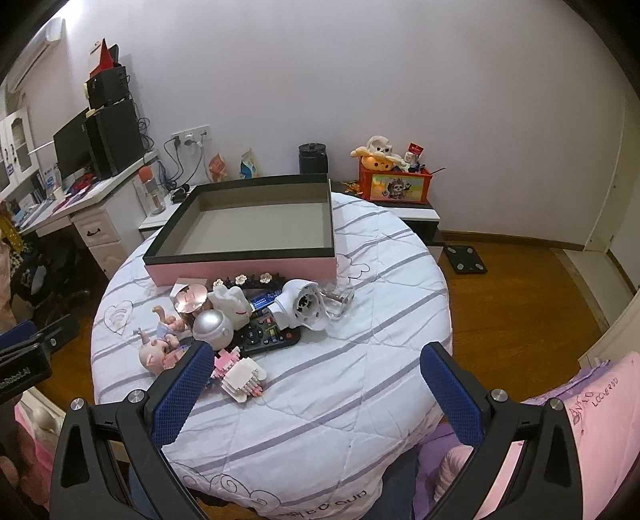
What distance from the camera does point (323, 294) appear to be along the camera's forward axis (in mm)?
307

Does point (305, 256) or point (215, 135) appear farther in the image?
point (215, 135)

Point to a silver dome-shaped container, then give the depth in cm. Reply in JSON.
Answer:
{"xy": [211, 327], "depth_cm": 22.4}

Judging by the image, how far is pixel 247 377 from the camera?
0.702 ft

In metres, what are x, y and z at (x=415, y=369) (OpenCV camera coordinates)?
(0.106, 0.100, 0.231)

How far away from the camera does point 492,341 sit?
38.35 inches

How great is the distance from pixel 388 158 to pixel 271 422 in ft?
3.330

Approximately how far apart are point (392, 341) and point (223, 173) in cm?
122.0

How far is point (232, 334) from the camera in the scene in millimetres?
239

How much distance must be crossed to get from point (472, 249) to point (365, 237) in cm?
144.3

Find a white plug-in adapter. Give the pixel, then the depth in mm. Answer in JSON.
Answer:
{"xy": [303, 306], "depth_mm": 259}

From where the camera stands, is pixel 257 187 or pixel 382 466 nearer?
pixel 382 466

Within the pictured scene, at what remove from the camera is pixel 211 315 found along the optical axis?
0.235 metres

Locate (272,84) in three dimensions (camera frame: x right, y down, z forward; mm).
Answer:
(-202, -898, 903)

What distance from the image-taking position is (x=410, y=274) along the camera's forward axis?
328 mm

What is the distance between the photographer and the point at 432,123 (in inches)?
39.56

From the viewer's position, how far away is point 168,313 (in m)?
0.294

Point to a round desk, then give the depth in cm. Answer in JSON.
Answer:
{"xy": [360, 379], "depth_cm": 22.9}

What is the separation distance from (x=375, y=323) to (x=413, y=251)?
15.2 centimetres

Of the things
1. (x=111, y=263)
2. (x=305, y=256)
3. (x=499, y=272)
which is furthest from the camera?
(x=499, y=272)

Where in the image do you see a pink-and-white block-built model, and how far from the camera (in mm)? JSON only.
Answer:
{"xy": [239, 369], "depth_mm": 219}
